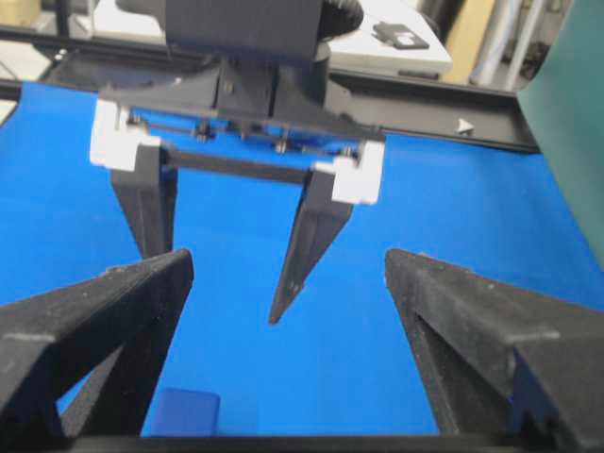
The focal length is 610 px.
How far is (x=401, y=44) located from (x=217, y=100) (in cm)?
99.5

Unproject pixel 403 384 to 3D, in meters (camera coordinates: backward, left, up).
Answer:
(-0.496, -0.086, -0.122)

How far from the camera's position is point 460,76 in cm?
294.3

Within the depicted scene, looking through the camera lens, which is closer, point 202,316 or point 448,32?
point 202,316

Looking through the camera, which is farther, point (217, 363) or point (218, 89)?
point (217, 363)

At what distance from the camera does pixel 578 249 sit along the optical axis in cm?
67.8

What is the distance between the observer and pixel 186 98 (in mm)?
268

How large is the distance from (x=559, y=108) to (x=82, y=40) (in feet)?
2.181

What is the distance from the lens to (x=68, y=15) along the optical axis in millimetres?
872

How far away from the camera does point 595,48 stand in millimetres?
765

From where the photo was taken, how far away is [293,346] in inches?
19.95

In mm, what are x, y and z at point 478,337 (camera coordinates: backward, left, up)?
(-106, -31, -18)

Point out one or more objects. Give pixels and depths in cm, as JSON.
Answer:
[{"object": "block", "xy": [185, 411], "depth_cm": 37.0}, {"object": "black rail", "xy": [444, 119], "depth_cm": 87.1}]

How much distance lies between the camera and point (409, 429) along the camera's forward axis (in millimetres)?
463

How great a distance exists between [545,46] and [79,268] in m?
3.105

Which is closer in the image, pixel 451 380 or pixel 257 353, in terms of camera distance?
pixel 451 380

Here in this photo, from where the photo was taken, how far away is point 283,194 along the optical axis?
2.214ft

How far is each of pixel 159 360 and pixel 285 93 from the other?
0.167 meters
